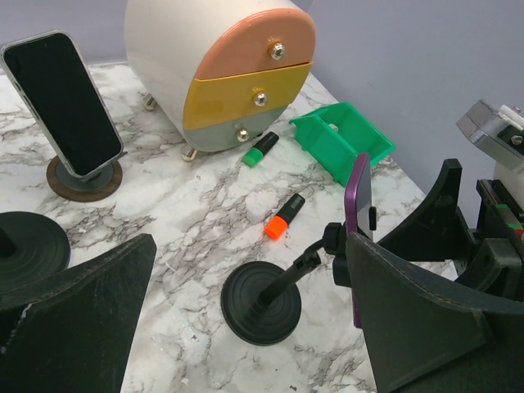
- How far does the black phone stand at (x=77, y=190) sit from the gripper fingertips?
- 36.8 cm
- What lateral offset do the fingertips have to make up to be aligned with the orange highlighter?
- Right 3.3 cm
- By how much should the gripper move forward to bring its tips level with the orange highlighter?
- 22.0 cm
